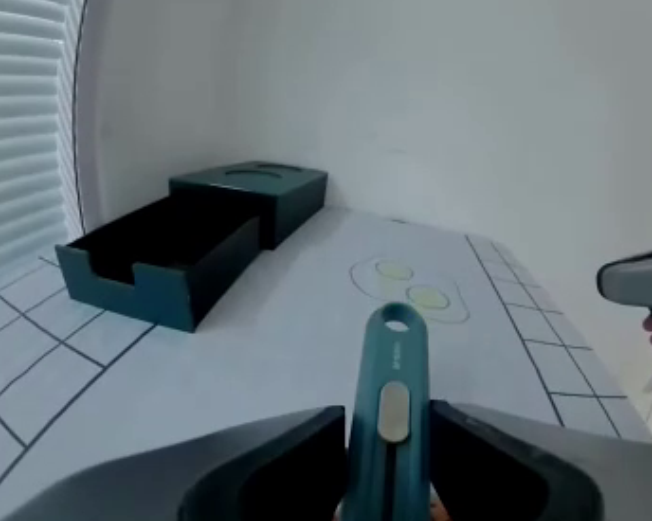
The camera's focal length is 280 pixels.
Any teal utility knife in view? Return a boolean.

true

